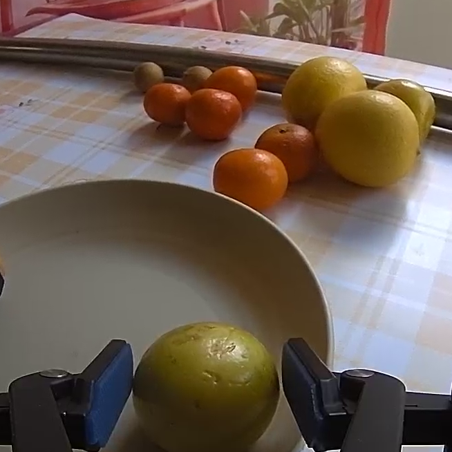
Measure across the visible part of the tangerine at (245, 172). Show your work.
Actual size ≈ 3.9 cm
Edges: (218, 160), (285, 191)
Size in pixels = √((285 − 218)² + (191 − 160)²) = 74 px
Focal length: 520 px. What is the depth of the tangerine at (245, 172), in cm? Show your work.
Distance from the camera = focal length × actual size ÷ size in pixels = 520 × 3.9 ÷ 74 = 27.4 cm
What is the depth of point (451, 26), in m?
1.215
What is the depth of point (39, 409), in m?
0.082
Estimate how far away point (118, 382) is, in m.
0.119
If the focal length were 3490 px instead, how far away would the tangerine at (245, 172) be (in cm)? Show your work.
Distance from the camera = focal length × actual size ÷ size in pixels = 3490 × 3.9 ÷ 74 = 183.9 cm
